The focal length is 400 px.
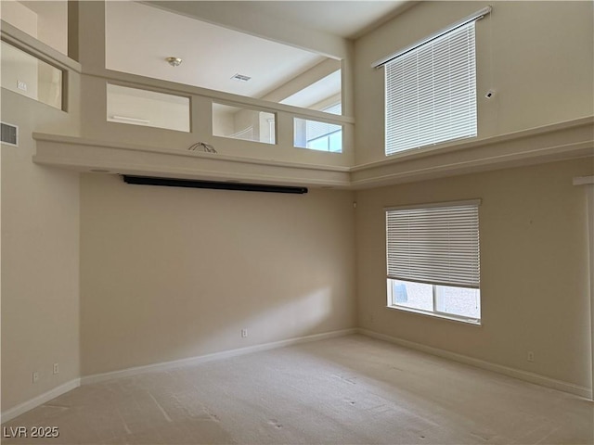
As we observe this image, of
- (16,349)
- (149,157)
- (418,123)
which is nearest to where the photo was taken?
(16,349)

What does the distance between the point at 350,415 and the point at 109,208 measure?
3628 mm

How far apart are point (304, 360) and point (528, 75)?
4.46 m

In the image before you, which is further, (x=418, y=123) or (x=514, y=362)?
(x=418, y=123)

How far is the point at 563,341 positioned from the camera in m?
4.31

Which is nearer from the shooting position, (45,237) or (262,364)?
(45,237)

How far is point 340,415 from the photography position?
377cm

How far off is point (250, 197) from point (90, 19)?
2921 millimetres

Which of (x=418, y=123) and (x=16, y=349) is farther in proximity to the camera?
(x=418, y=123)

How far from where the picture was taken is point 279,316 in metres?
6.20

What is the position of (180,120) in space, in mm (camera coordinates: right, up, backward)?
(-2672, 2331, -9133)

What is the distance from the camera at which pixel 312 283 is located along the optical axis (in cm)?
658

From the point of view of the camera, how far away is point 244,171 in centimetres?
532

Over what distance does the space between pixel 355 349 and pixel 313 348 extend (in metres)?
0.65

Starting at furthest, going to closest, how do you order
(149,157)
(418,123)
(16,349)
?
1. (418,123)
2. (149,157)
3. (16,349)

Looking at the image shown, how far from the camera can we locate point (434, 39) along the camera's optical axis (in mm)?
5445

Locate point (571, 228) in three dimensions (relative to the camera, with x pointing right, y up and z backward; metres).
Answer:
(2.94, -0.06, -4.27)

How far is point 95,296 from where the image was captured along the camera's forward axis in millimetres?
4777

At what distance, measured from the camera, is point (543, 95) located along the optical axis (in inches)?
171

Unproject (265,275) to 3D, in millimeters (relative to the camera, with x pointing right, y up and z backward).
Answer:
(-476, -816, -6090)

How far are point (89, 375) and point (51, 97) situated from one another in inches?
125

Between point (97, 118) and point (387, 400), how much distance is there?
4.46 m

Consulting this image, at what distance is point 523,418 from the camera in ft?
12.0
